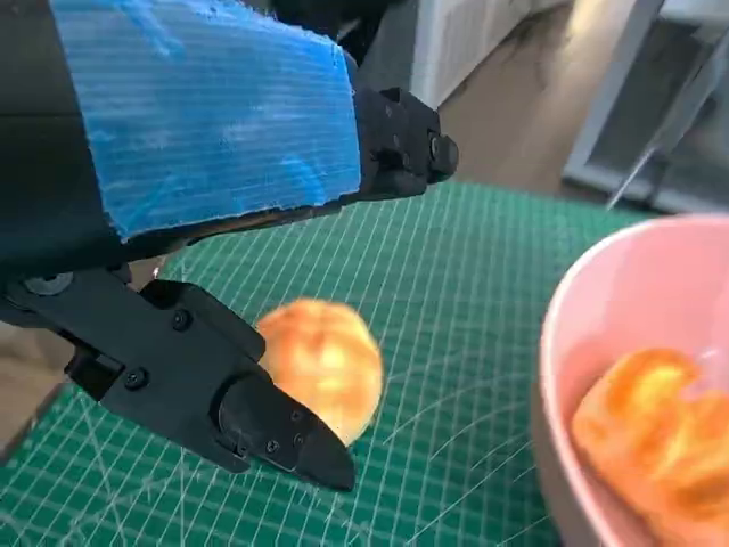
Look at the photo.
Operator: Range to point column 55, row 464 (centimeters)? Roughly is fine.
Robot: 22
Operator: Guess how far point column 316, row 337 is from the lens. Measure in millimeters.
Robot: 211
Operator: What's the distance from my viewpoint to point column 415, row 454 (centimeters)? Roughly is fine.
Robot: 23
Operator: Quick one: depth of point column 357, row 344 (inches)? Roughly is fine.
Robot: 9
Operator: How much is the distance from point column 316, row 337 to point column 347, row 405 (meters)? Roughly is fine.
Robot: 0.03
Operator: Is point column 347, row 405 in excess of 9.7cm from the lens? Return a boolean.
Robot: true
